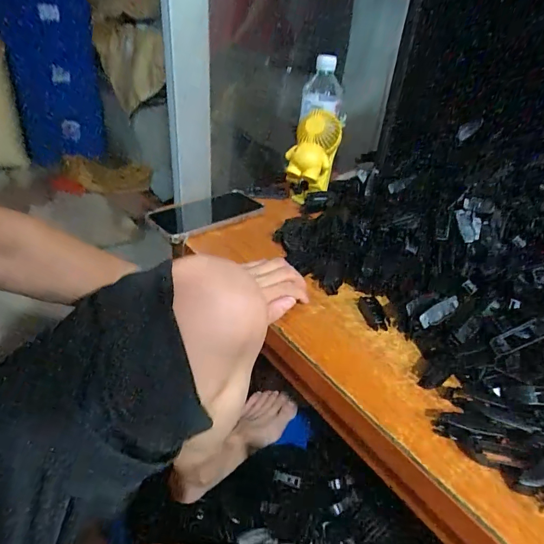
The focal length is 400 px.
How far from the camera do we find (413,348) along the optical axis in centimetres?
39.2

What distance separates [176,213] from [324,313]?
12.71 inches

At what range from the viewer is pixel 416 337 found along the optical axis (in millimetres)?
394

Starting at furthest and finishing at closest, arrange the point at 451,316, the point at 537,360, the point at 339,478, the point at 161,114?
the point at 161,114 → the point at 339,478 → the point at 451,316 → the point at 537,360

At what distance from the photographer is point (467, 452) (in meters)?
0.303

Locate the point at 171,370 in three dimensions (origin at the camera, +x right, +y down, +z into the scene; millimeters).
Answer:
(-80, 78, 317)

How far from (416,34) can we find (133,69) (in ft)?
6.118

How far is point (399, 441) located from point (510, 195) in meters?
0.432

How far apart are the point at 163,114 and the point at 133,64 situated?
0.308 meters

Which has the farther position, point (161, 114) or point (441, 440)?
point (161, 114)

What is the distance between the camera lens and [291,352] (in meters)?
0.387

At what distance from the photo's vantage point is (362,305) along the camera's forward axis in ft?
1.449

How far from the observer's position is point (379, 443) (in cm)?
31.7

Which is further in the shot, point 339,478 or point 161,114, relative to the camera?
point 161,114

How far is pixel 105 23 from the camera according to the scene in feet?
7.139

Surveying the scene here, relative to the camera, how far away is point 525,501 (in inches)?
10.87

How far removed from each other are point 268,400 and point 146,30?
1.920 m

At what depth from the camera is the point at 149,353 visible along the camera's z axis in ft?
1.023

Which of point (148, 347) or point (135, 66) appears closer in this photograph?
point (148, 347)

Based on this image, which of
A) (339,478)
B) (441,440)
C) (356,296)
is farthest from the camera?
(339,478)

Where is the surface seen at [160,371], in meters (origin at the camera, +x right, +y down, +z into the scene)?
(-0.088, 0.079, 0.317)

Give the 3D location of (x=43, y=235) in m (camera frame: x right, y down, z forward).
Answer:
(-0.194, -0.030, 0.338)

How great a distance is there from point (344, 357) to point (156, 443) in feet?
0.588
